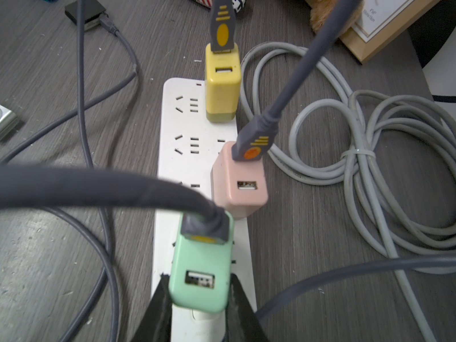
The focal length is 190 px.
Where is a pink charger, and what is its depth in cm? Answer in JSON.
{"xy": [239, 188], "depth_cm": 11.8}
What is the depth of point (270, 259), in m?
0.174
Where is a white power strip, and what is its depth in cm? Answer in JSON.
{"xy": [193, 139], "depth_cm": 17.3}
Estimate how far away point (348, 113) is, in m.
0.187
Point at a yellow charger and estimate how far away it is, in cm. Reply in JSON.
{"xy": [222, 78], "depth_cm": 14.6}
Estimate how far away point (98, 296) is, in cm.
14.1
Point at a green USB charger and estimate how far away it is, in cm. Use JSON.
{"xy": [201, 265], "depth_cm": 7.7}
